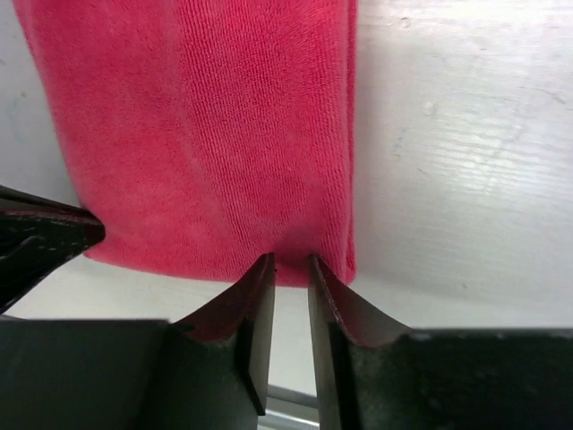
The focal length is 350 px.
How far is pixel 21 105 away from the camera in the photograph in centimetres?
17.6

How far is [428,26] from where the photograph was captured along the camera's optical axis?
0.121 metres

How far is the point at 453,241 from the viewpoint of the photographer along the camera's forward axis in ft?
0.497

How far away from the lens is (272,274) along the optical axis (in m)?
0.116

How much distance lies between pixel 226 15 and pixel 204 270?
0.112 meters

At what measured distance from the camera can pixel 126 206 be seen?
6.68 inches

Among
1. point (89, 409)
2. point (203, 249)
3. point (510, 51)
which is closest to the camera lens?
point (89, 409)

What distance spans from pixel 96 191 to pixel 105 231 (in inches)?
0.87

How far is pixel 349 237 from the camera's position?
152mm

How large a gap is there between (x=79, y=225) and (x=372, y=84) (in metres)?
0.146

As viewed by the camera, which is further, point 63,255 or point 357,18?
point 63,255

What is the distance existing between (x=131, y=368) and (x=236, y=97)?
12.1cm

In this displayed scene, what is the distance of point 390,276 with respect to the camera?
0.166m

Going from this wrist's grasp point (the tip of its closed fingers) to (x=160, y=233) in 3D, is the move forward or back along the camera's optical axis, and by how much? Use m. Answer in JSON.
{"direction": "forward", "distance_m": 0.023}

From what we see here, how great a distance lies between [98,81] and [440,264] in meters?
0.168

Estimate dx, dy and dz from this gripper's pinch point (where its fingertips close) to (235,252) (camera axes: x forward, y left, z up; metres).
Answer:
(0.016, 0.026, 0.003)

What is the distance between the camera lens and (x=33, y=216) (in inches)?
5.63

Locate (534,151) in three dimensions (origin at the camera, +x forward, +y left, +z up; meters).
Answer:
(0.129, -0.089, 0.026)

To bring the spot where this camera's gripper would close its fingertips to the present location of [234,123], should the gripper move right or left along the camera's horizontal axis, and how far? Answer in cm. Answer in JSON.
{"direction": "left", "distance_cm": 2.2}

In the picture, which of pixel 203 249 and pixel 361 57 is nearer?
pixel 361 57

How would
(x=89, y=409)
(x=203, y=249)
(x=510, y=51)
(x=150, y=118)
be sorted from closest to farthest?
(x=89, y=409), (x=510, y=51), (x=150, y=118), (x=203, y=249)

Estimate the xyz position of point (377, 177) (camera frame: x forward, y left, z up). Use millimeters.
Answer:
(148, -35, 18)

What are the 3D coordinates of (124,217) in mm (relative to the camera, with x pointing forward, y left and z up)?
(173, 84, 2)

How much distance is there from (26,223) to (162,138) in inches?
2.54

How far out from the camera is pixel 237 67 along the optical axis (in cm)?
13.1

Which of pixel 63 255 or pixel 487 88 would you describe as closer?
pixel 487 88

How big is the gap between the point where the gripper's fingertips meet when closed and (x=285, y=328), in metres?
0.065
